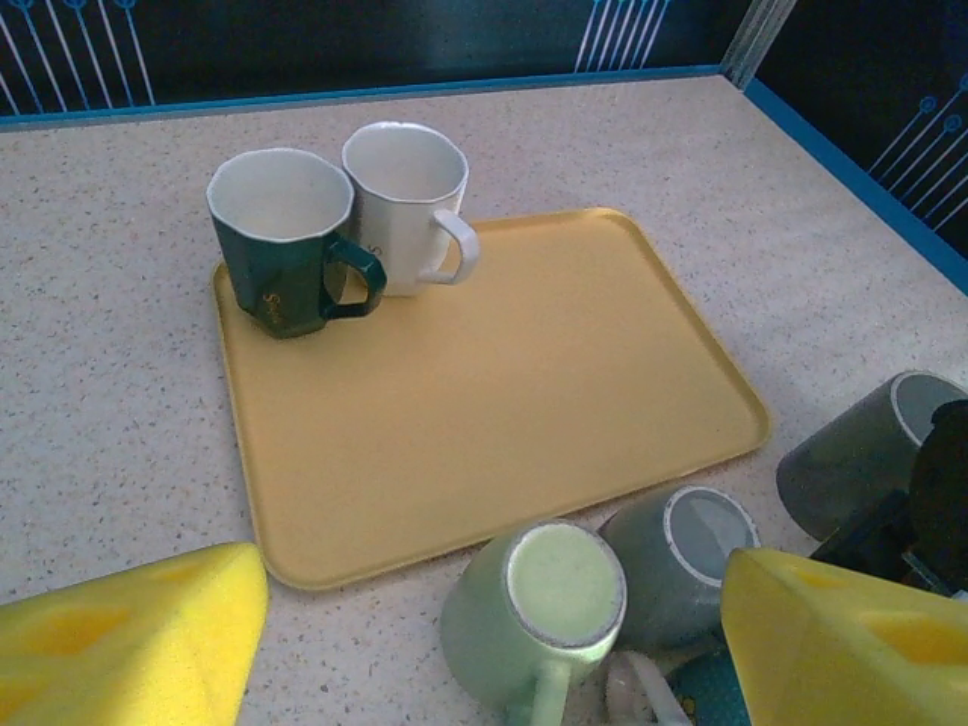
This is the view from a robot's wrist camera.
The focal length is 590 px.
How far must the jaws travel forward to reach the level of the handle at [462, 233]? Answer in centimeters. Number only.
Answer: 30.3
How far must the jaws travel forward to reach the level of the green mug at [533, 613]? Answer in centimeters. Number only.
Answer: 10.7
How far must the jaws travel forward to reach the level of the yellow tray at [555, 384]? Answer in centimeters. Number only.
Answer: 32.4
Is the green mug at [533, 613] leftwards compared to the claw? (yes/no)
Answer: No.
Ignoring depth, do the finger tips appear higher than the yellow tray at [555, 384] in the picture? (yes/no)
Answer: No.
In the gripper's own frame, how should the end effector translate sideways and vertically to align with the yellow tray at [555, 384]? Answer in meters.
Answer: right by 0.047; down by 0.146
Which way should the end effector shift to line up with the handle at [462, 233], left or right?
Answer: left
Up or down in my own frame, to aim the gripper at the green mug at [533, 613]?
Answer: down
